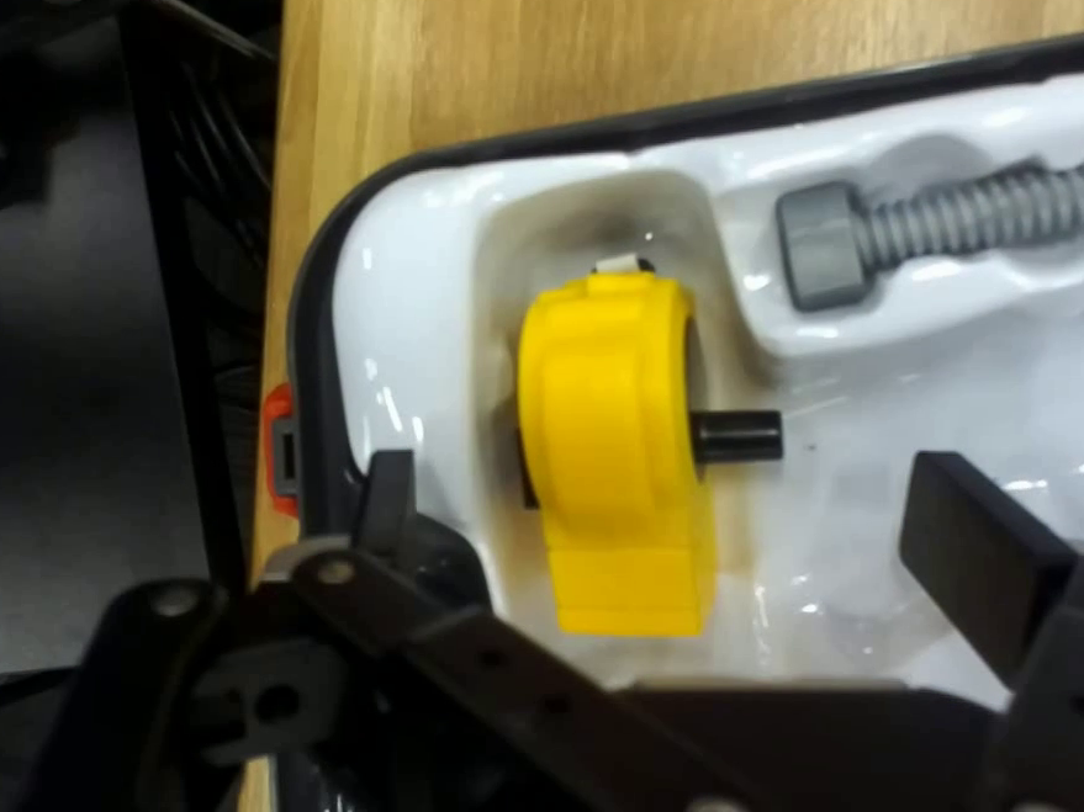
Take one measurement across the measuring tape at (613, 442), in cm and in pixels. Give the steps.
Physical span ≈ 6.0 cm
Opposite edges: (640, 270), (662, 635)
Apparent span = √((662 - 640)² + (635 - 270)²) = 366 px
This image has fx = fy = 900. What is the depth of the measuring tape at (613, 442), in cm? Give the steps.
Distance from the camera = focal length × physical span / apparent span = 900 × 6.0 / 366 = 14.8 cm
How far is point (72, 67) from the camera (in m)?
0.242
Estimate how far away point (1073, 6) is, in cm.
16.8
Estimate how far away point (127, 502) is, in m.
0.235
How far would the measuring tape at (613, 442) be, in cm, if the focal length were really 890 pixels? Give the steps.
Distance from the camera = focal length × physical span / apparent span = 890 × 6.0 / 366 = 14.6 cm
